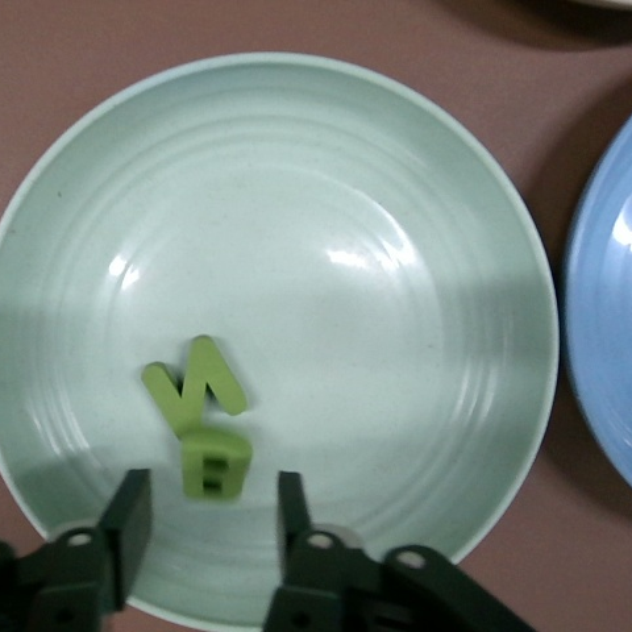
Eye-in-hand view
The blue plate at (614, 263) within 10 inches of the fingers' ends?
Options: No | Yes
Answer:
Yes
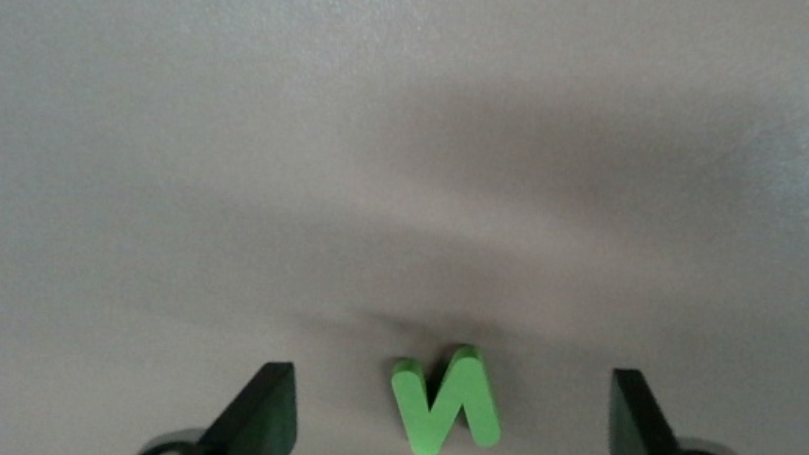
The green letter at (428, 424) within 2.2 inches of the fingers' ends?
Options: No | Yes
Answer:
Yes
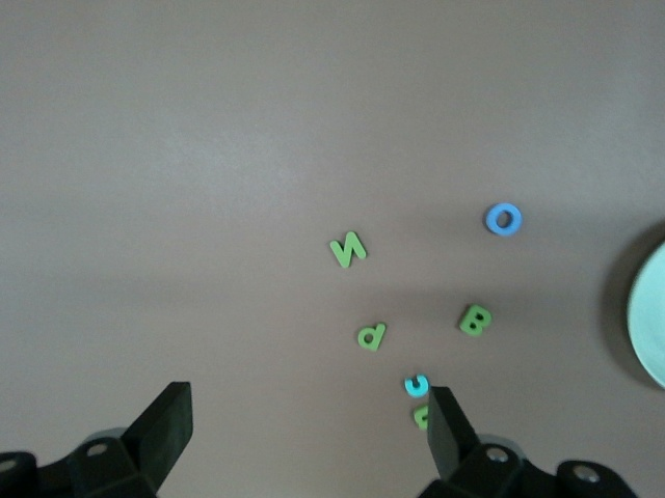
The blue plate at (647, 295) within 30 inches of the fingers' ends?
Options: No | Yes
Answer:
Yes
